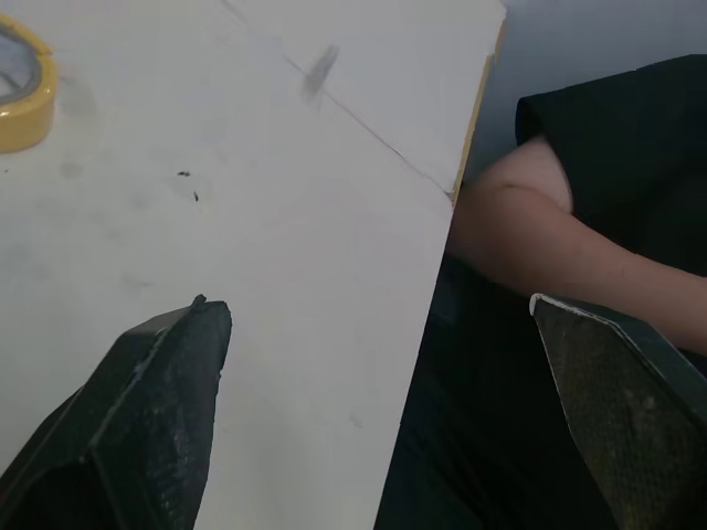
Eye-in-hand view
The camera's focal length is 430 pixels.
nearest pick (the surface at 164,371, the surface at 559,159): the surface at 164,371
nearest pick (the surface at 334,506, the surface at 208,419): the surface at 208,419
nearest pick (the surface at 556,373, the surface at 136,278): the surface at 556,373
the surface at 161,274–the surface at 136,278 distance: 1 centimeter
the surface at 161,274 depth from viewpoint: 17 centimeters
